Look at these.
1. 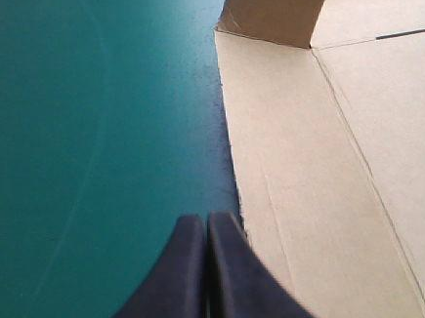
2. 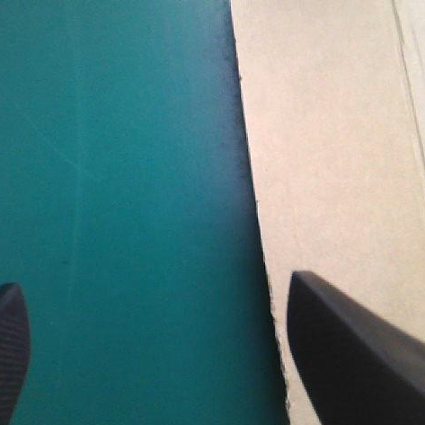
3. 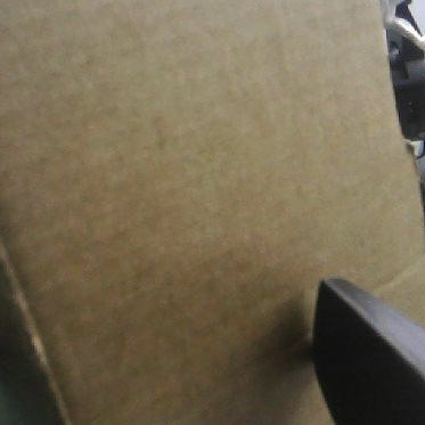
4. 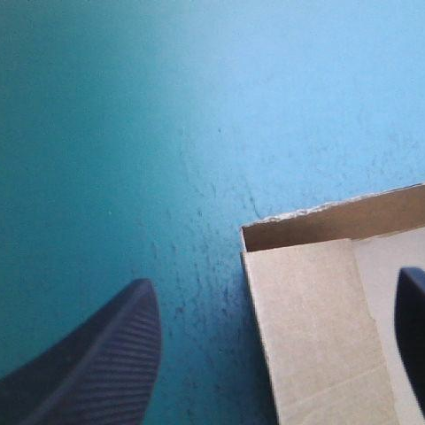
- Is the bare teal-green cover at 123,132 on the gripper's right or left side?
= left
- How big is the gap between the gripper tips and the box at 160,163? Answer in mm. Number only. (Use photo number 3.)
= 41
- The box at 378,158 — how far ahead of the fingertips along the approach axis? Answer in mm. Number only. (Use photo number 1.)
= 216
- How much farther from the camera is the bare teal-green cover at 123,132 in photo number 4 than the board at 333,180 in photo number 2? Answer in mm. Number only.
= 138
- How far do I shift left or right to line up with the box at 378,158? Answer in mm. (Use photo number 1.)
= 130 to the right
